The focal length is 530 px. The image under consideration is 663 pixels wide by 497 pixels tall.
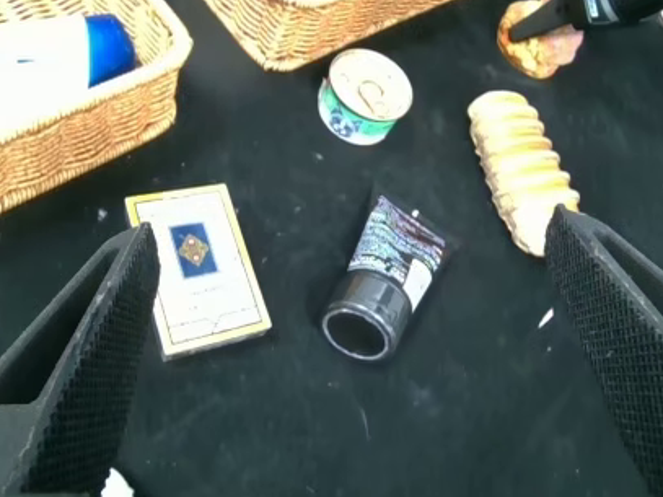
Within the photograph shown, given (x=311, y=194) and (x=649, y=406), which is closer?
(x=649, y=406)

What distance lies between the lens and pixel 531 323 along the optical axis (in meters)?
0.385

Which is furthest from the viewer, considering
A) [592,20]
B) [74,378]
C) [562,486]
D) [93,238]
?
[592,20]

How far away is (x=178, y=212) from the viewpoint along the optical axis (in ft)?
1.013

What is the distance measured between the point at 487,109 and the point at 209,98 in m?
0.221

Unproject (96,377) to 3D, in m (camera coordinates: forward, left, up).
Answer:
(0.086, 0.039, -0.022)

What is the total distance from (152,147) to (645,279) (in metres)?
0.301

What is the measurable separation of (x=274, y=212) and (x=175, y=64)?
108 mm

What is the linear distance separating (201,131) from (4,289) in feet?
0.510

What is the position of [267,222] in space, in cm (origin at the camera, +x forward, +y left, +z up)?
(34.1, 4.2, 1.7)

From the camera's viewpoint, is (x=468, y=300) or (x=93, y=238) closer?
(x=93, y=238)

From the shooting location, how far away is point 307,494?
0.276 m

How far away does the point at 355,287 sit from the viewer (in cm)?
30.6

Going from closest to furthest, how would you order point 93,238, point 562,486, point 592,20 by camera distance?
point 93,238 → point 562,486 → point 592,20

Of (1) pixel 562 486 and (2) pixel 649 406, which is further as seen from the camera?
(1) pixel 562 486

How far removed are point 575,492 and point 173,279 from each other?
0.283 meters

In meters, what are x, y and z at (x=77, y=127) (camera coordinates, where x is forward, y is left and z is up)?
(0.279, 0.138, 0.065)

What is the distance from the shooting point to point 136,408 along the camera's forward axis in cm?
27.2

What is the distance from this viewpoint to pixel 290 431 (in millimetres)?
291

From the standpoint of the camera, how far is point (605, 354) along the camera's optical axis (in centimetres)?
10.5

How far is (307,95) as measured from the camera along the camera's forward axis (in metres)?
0.402

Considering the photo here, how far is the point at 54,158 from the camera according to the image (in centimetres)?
28.6
